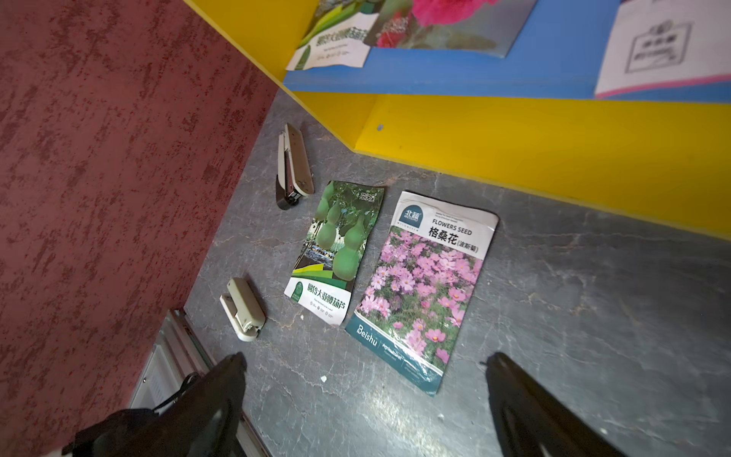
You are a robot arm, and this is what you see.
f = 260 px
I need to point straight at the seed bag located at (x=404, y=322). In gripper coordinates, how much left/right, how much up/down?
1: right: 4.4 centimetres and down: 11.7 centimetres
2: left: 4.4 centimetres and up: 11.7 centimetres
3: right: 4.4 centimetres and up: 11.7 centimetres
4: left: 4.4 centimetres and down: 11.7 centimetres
1
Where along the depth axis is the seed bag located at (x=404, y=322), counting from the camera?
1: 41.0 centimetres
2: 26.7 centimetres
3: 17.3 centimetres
2
